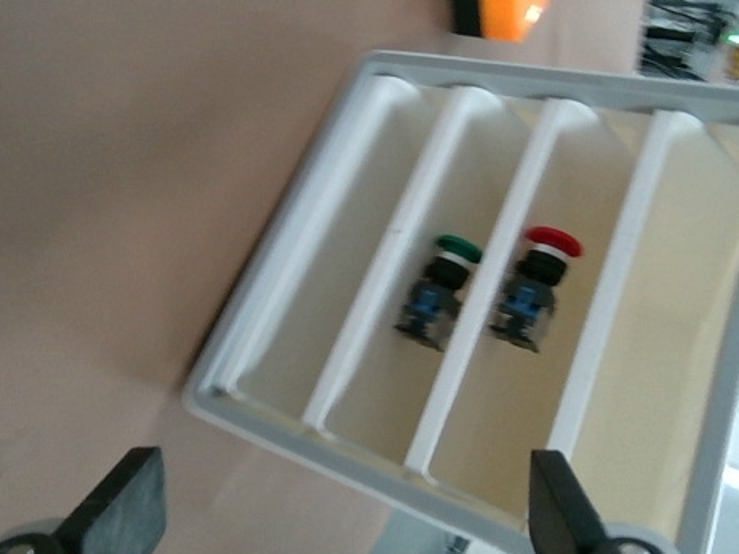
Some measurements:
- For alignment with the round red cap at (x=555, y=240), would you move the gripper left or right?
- Right.
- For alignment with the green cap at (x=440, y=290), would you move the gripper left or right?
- Right.
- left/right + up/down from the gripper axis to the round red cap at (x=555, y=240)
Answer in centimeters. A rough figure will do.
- 12 cm to the right, then 5 cm up.
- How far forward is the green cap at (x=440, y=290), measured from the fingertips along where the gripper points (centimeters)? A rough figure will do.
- About 27 cm.
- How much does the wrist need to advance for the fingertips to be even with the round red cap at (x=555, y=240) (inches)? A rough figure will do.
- About 10 in.
